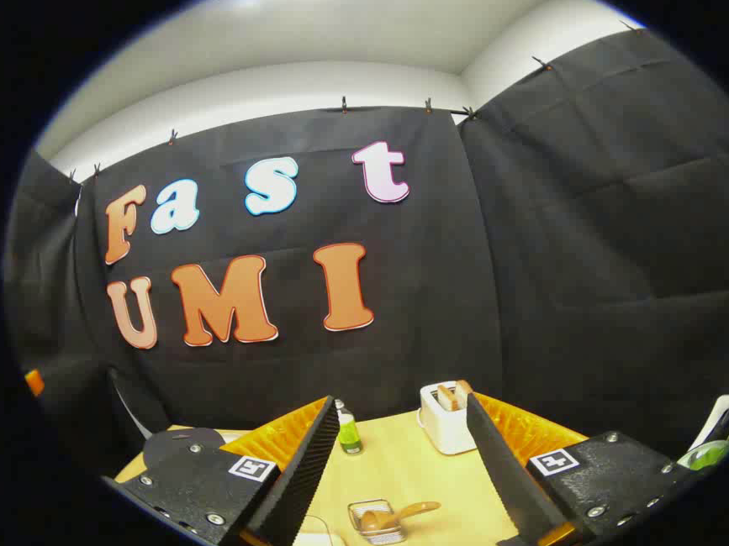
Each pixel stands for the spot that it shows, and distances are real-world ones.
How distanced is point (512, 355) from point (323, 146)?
1128 millimetres

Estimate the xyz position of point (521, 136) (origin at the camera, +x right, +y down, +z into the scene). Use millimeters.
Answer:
(545, -572, 734)

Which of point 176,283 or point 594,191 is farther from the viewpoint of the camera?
point 176,283

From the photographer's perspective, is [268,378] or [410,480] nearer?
[410,480]

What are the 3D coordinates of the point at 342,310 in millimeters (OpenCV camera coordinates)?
(-71, 135, 857)

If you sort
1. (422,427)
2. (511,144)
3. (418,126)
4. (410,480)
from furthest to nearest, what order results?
(418,126), (511,144), (422,427), (410,480)

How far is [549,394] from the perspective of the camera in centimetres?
67.0

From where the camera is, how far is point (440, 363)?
2.884 feet

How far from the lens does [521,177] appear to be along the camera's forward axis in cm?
77.6

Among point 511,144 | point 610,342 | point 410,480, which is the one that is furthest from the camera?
point 511,144

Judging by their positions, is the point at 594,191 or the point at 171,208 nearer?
the point at 594,191

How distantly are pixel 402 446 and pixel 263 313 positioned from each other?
618 mm

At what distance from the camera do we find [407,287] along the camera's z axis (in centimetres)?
89.0

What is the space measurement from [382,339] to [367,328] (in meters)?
0.07

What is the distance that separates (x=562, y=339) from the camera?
65.0cm

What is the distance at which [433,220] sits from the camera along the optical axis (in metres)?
0.92

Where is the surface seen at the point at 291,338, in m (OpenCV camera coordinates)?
(-0.241, 0.239, 0.831)

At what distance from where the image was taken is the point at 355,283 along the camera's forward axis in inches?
34.21

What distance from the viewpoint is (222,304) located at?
2.647 feet

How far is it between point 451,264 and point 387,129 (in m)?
0.65

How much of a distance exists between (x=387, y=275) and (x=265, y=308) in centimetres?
41.9

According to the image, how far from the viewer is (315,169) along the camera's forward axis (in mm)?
881

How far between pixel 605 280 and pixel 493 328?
1.573 ft
